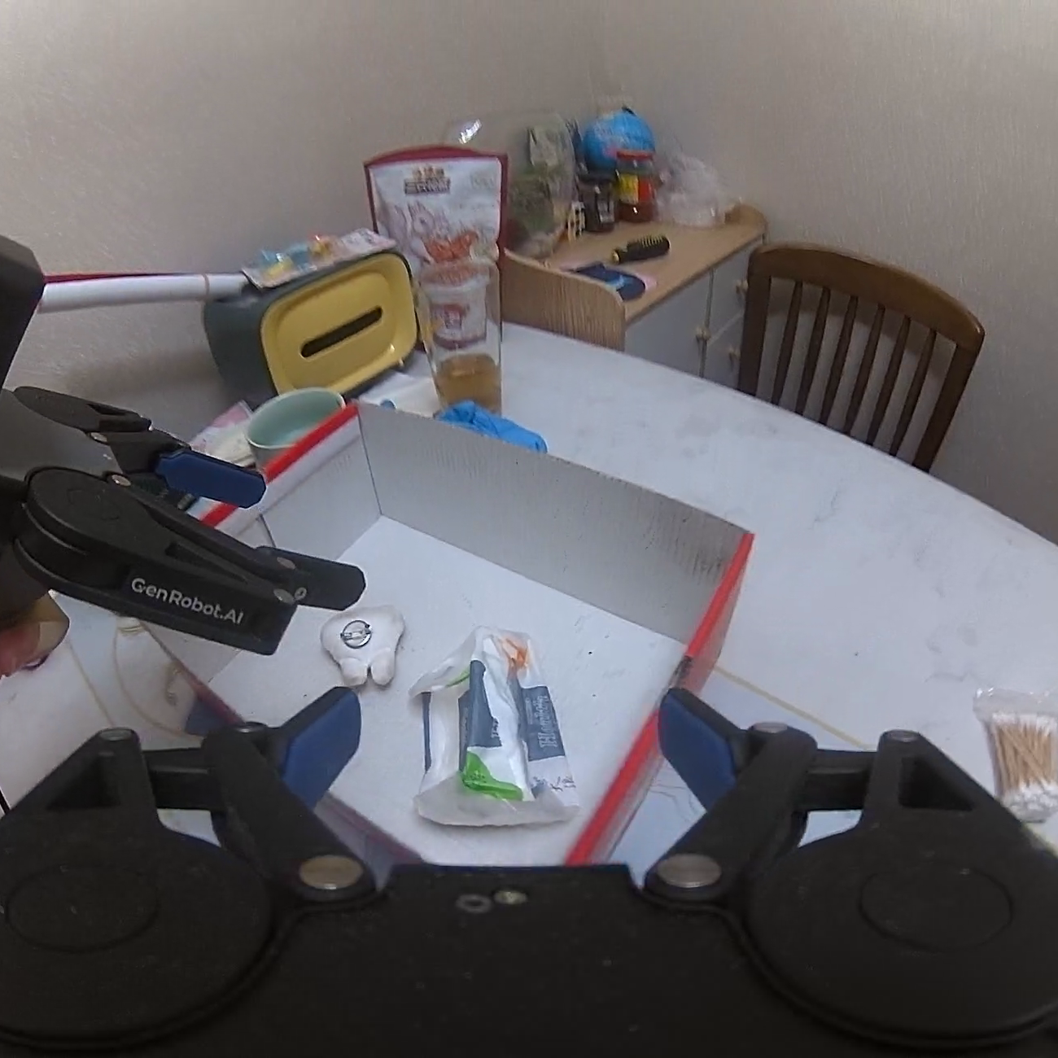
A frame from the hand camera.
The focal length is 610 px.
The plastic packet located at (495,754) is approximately 3 inches in width.
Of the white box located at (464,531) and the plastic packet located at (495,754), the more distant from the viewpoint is the white box.
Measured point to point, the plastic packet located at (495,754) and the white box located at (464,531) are 7 inches apart.
